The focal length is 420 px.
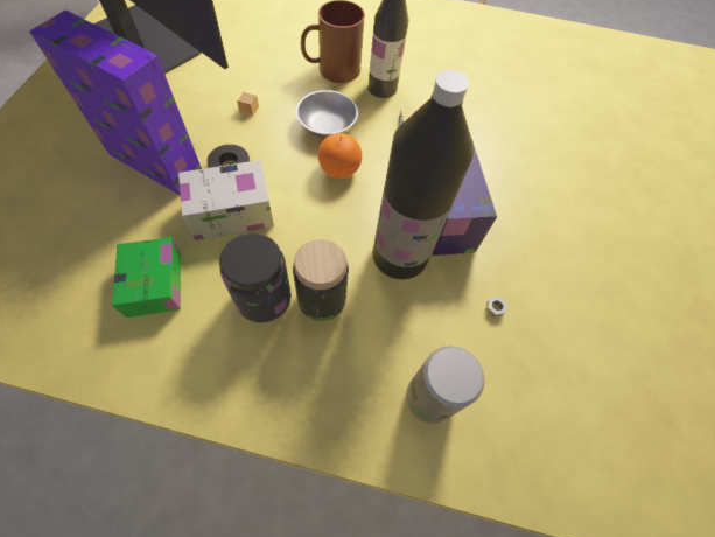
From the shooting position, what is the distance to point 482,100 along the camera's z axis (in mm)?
832

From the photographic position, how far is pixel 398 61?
0.76 m

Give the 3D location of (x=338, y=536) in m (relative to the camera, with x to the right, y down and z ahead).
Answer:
(-0.056, 0.803, 1.241)

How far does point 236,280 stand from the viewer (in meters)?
0.48

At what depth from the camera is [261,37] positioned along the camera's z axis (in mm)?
885

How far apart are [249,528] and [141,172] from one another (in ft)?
3.56

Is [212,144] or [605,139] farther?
[605,139]

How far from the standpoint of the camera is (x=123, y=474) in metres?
1.28

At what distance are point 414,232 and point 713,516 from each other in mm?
495

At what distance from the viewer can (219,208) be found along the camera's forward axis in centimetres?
59.3

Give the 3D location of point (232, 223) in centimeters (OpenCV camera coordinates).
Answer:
(-18.9, -6.8, 62.7)

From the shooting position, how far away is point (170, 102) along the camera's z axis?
1.860 feet

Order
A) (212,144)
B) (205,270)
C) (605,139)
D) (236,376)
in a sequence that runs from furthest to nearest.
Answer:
(605,139), (212,144), (205,270), (236,376)

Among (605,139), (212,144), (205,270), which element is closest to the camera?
(205,270)

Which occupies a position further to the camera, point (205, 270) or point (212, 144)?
point (212, 144)

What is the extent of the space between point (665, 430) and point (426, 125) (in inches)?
19.95

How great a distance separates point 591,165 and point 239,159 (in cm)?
62.9

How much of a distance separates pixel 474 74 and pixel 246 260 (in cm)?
65.9

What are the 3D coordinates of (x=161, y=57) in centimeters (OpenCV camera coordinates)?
(-38.8, -41.6, 82.2)

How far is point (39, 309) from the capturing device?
0.57 meters

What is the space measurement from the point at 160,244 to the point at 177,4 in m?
0.38

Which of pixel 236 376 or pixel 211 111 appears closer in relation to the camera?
pixel 236 376

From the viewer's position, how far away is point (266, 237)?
51.5 centimetres
